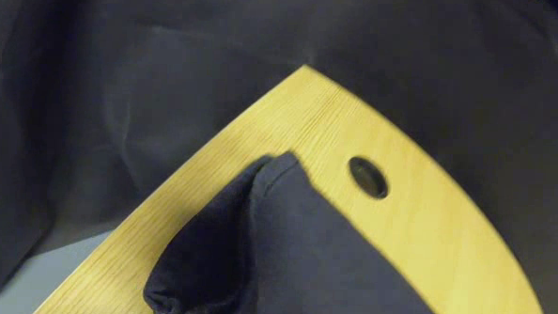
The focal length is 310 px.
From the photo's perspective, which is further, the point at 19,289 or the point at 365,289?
the point at 19,289

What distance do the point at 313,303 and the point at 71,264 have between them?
846 mm

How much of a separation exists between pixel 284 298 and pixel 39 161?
1.772 feet

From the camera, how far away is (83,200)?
0.64 m

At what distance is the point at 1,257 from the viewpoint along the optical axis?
1.522 feet

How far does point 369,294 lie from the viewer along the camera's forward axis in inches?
8.41

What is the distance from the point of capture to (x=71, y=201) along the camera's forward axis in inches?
24.13

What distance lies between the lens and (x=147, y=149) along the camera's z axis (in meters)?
0.56

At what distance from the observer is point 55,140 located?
459 mm

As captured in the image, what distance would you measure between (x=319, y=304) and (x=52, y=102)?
0.51 m

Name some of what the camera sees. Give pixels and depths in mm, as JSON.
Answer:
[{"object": "jeans", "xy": [339, 306], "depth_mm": 197}]

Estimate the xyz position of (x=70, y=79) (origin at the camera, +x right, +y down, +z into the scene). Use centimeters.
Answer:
(-31.9, -16.8, 39.6)

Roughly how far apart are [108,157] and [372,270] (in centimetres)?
58.9

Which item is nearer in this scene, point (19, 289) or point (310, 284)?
point (310, 284)

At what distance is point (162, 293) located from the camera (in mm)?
145

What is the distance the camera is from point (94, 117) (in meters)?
0.49

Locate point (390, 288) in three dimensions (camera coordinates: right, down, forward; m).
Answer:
(0.103, 0.117, 0.226)

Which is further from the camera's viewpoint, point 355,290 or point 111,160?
point 111,160
